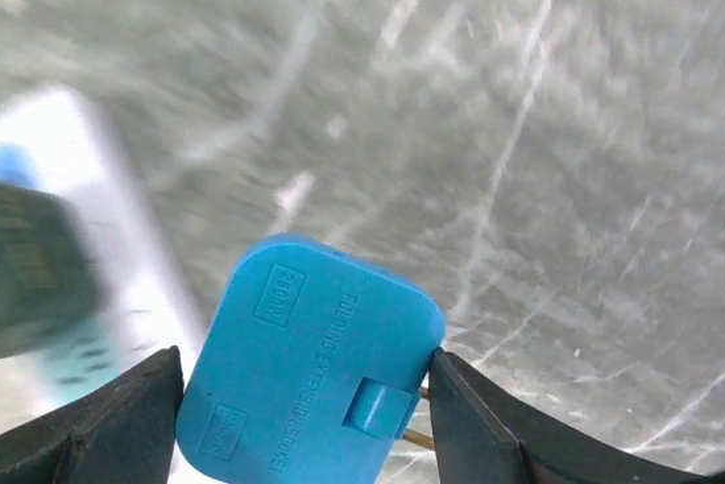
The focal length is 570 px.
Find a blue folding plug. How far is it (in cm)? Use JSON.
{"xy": [326, 334], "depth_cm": 14.1}
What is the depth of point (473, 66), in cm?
26.1
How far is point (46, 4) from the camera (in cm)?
28.1
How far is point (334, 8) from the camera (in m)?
0.267
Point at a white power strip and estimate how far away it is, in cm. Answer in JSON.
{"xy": [42, 143], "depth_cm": 25.0}
